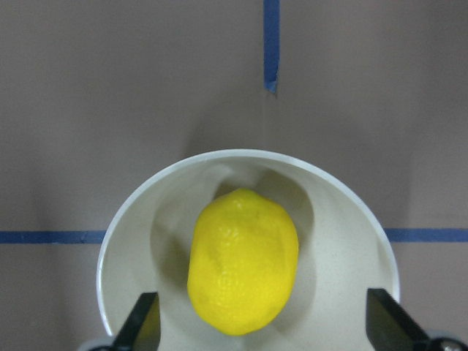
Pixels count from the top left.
Because of the bowl located at x=346, y=257, which side of the frame is the risky lane, right or left? Answer: Right.
Tapping the bowl located at x=346, y=257 on its right edge sends it which way, toward the centre or away from the centre of the image? Answer: Toward the centre.
